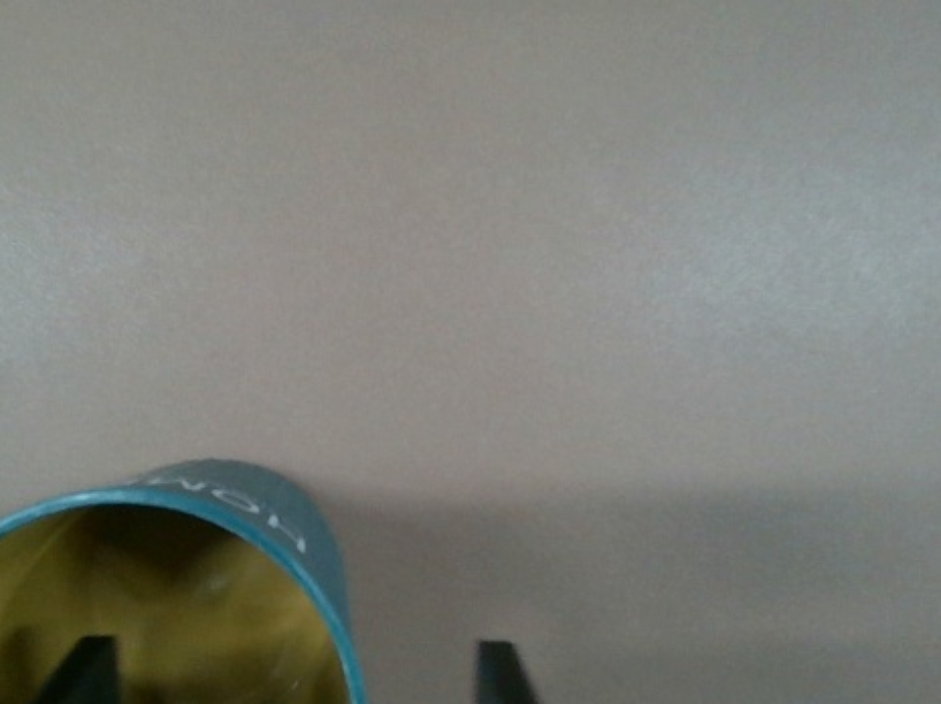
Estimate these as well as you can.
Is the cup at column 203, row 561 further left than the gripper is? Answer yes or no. Yes.
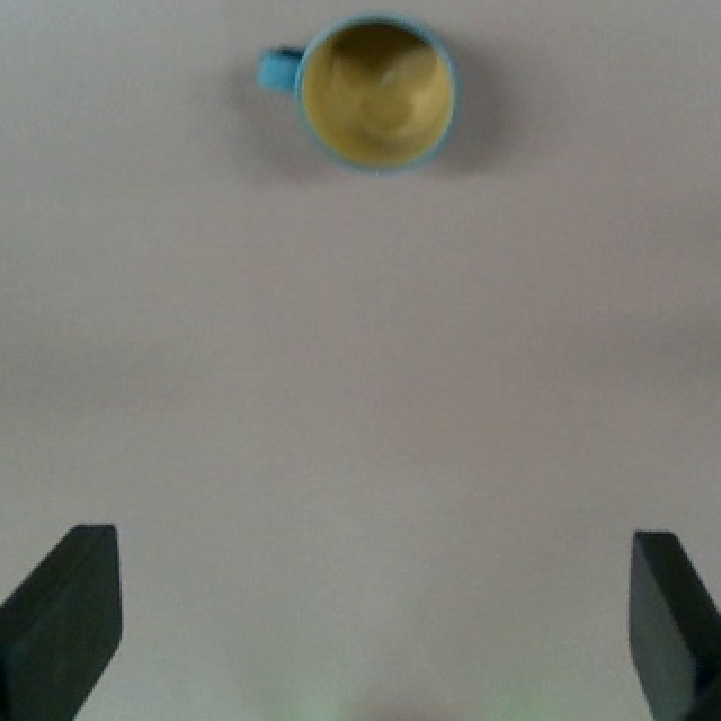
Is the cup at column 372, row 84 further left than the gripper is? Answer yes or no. Yes.
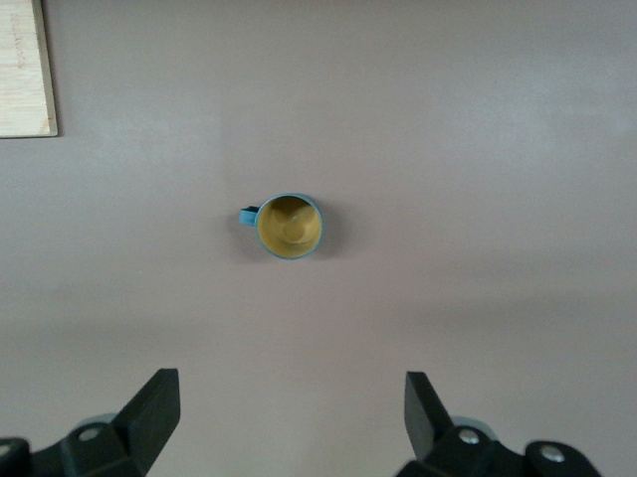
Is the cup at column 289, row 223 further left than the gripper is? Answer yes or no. Yes.
